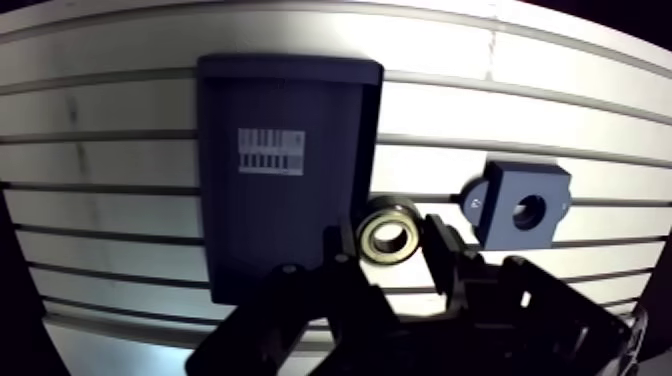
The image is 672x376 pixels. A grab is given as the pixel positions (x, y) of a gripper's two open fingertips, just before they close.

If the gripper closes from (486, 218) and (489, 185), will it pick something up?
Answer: No

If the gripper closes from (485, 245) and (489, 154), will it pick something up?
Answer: Yes

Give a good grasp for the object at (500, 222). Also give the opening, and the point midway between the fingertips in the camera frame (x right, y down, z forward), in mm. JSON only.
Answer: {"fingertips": [[482, 241], [511, 155]], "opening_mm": 85, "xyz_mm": [155, 7, 313]}

